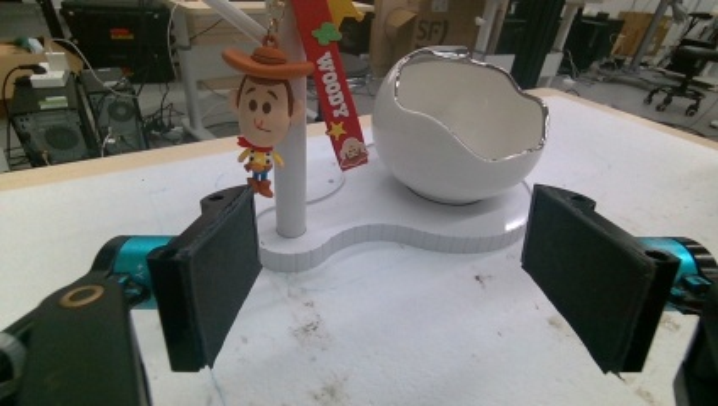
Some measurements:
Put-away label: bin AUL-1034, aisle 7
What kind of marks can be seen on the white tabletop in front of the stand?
Dark smudges and scuffs
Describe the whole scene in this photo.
A cowboy figure keychain with a red strap hangs by a white post on a white stand, which also holds a white bowl with a wavy rim. The stand sits on a white tabletop between two black gripper fingers. Behind it is a cluttered room with computer equipment, a cardboard box and an office chair.
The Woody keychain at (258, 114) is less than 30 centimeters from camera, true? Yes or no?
Yes.
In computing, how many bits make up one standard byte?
Eight
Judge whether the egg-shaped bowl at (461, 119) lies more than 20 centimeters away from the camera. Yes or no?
Yes.
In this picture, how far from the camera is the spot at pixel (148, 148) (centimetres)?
148.7
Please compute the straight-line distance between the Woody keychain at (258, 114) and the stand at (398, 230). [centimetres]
14.1
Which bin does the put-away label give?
AUL-1034
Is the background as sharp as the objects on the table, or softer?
Slightly softer
